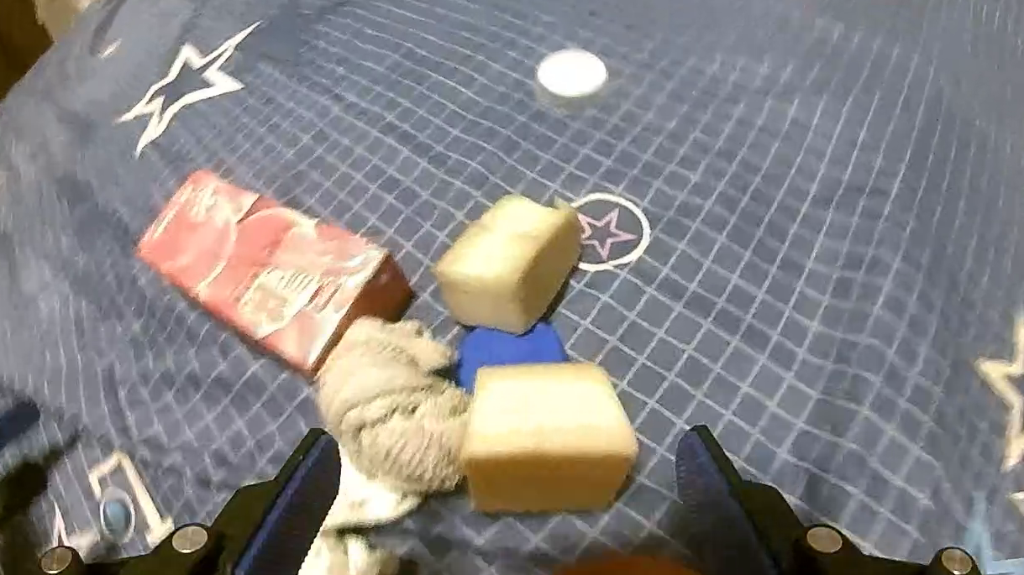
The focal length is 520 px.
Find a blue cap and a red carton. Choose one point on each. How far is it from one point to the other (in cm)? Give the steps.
Blue cap: at (508, 349), depth ≈ 20.6 cm
Red carton: at (264, 276), depth ≈ 20.7 cm
Difference in the image plane ≈ 11.0 cm
Depth difference = 20.7 - 20.6 = 0.1 cm
Total distance = √(difference in the image plane² + depth difference²) = √(11.0² + 0.1²) = 11.0 cm
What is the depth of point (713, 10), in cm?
28.3
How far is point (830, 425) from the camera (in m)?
0.167
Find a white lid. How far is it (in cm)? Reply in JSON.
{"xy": [570, 72], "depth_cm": 27.5}
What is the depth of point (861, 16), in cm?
25.7
